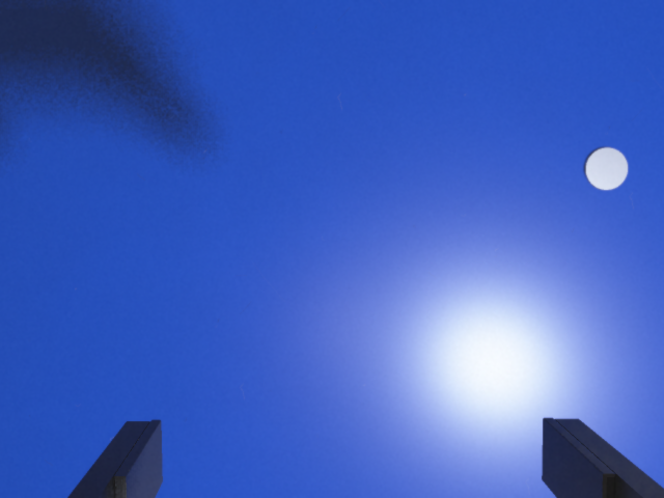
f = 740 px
**How far does the coin at (606,168) lie from the point of view of this shot in cm? Roughly is fine.**
Looks like 43 centimetres.

**For this image, determine the depth of the spot at (438,440). Give it in cm. Roughly is fine.**
Roughly 44 centimetres from the viewpoint.

**Depth reading at the spot at (362,457) in cm? Roughly is fine.**
About 43 centimetres from the camera.

**the depth at the spot at (115,328) in cm? Roughly is fine.**
42 centimetres or so.

**In this picture, how far from the camera is the spot at (29,497) in cm? Roughly is fine.**
Somewhere near 43 centimetres.

